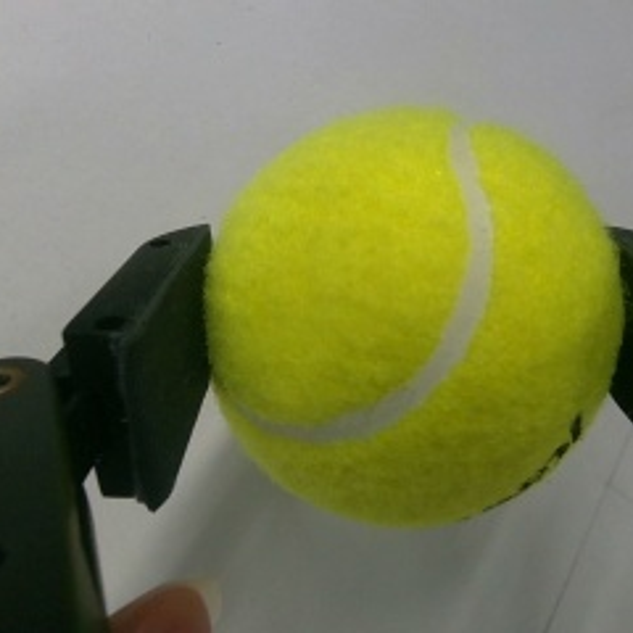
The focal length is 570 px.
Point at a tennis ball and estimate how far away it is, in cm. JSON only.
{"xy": [415, 291], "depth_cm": 7.7}
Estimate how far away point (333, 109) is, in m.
0.187
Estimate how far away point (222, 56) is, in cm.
18.7
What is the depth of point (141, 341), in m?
0.075
